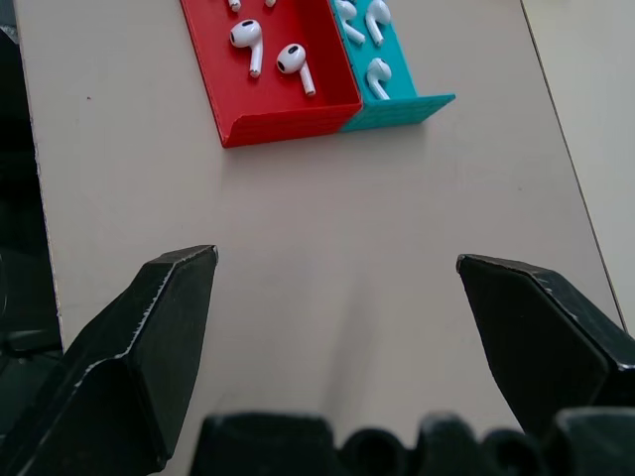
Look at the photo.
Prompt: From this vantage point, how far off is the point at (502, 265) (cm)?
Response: Roughly 8 cm

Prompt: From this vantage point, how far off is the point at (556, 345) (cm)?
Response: Roughly 7 cm

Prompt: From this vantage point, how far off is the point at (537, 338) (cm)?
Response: Roughly 7 cm

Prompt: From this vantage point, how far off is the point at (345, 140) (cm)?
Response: Roughly 24 cm

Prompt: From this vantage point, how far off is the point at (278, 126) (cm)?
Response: Roughly 20 cm

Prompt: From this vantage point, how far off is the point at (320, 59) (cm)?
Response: Roughly 23 cm

